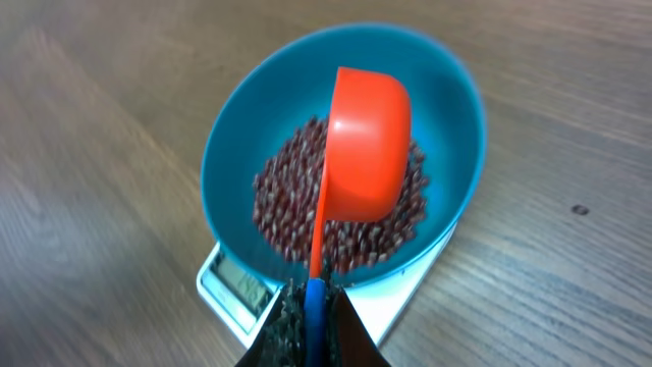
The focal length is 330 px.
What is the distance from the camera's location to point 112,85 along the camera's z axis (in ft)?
1.583

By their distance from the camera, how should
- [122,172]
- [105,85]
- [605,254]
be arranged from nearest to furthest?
[605,254] → [122,172] → [105,85]

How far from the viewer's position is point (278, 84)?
0.802ft

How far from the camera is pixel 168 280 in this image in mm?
314

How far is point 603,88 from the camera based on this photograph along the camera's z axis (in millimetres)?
252

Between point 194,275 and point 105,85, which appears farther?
point 105,85

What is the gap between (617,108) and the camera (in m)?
0.243

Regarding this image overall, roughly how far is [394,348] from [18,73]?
2.558ft

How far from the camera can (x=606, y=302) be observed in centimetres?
20.2

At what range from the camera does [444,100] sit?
20.2cm

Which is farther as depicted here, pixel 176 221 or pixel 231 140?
pixel 176 221

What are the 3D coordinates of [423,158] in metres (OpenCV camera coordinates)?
(0.068, -0.016, 0.225)

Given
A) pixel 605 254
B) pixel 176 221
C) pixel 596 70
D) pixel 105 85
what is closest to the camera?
pixel 605 254

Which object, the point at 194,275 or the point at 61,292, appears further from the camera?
the point at 61,292

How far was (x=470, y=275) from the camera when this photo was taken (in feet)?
0.761

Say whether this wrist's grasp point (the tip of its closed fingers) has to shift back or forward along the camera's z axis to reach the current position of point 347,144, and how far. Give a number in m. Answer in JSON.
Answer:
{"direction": "forward", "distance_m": 0.032}

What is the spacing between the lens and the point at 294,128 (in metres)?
0.269

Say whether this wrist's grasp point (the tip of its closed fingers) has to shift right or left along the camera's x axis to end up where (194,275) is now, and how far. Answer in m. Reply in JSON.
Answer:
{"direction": "left", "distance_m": 0.120}

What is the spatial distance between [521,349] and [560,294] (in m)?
0.044

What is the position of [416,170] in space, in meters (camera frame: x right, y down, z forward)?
(0.062, -0.007, 0.221)

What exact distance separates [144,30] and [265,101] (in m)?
0.401

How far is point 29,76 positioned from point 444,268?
2.447 ft

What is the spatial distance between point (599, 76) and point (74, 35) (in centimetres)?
76.6

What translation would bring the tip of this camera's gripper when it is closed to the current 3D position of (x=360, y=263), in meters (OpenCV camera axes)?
(0.023, 0.016, 0.113)

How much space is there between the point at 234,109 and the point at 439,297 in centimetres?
19.6

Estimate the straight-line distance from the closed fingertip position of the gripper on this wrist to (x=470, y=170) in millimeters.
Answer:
111

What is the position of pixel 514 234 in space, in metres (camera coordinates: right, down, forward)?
(0.136, 0.038, 0.232)
